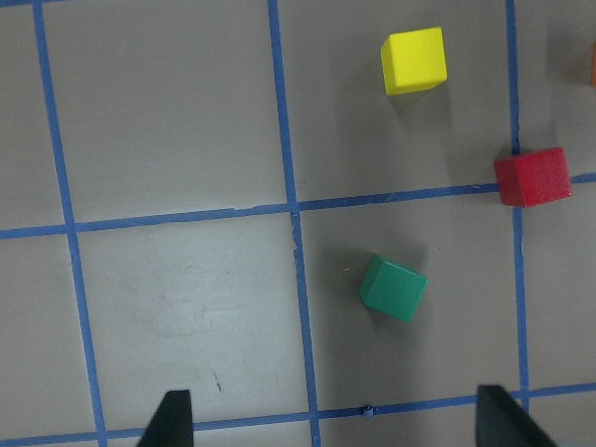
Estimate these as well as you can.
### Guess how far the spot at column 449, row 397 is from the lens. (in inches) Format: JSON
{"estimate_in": 20.8}

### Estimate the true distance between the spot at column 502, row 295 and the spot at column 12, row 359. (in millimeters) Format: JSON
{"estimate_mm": 545}

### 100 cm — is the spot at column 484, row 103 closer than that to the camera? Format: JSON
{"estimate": true}

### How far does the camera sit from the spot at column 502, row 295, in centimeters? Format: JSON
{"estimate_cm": 51.6}

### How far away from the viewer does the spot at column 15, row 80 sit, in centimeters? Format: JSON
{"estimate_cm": 47.5}

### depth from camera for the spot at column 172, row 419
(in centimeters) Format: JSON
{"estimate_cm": 12.6}

